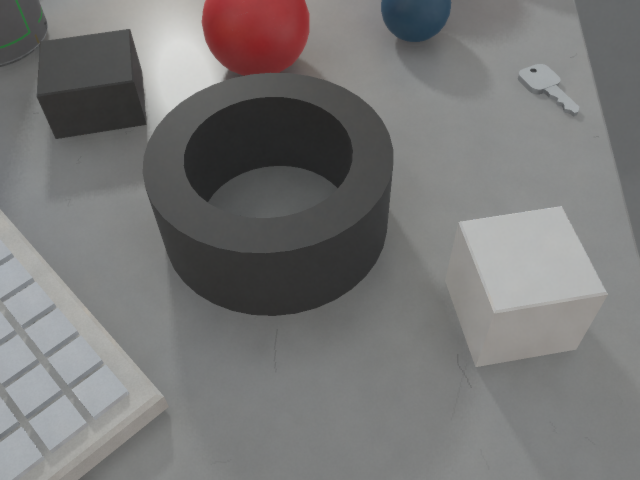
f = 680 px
How far is the key at [546, 85] to the cube at [522, 285]? (in inches)
approximately 7.1 inches
How far do you reckon pixel [607, 303] is from the block at [91, 84]? (in inches)
approximately 11.1 inches
Give me the depth of the cube at [522, 285]. (in inches)
approximately 10.3 inches
Guess how far the block at [91, 84] is from the lens. (in inches)
approximately 14.2 inches
How far into the scene is pixel [433, 438], counting from the camera? (in inches)
approximately 10.7 inches
